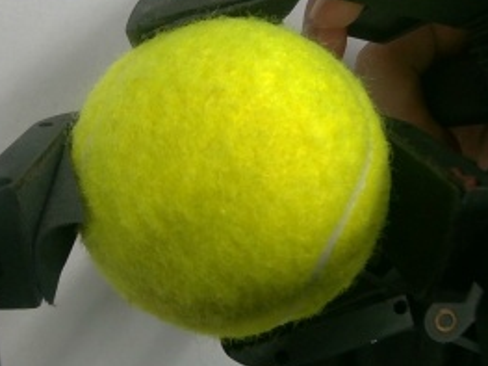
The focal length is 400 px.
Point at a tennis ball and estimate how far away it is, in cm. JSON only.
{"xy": [231, 145], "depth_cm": 7.5}
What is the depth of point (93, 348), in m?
0.157
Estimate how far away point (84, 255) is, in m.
0.163
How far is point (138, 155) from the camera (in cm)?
7.9
